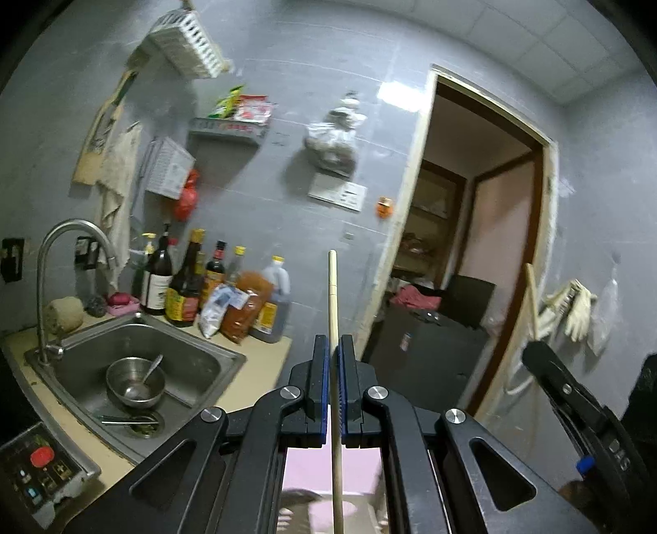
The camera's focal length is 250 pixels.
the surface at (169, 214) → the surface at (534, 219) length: 1523 mm
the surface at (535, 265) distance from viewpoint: 853 mm
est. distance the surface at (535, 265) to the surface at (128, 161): 1484 mm
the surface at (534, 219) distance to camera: 897 mm
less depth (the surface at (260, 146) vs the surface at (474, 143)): the surface at (260, 146)
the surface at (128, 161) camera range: 428 mm
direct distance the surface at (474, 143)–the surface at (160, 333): 2364 mm
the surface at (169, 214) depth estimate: 714 mm
